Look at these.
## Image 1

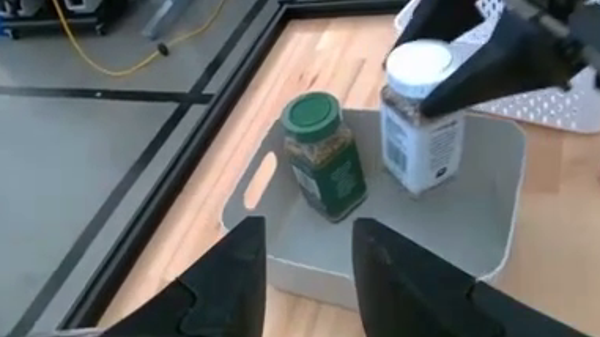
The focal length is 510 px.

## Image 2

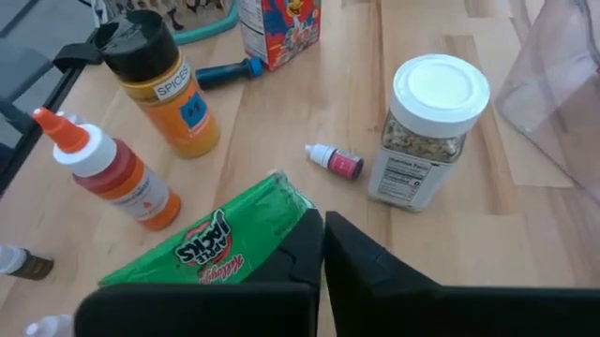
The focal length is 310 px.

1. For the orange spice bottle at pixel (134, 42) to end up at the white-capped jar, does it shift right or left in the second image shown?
Right.
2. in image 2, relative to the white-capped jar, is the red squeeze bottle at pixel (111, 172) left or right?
Left.
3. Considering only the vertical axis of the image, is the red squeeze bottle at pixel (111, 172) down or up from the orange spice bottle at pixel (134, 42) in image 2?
Down.
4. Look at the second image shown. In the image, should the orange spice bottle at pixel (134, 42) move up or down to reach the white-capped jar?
Down.
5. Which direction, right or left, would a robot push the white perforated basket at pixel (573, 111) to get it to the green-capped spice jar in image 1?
Left.
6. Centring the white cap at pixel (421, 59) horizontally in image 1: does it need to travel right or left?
Left.
